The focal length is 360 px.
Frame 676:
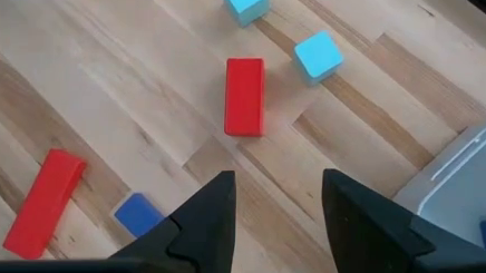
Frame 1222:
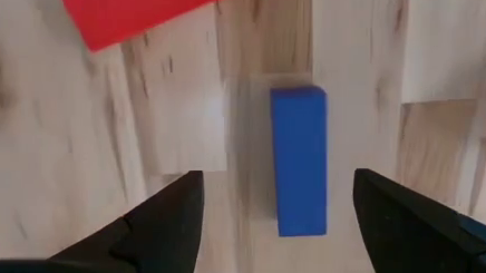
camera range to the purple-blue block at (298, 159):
17.2cm
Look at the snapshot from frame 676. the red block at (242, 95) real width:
3.0cm
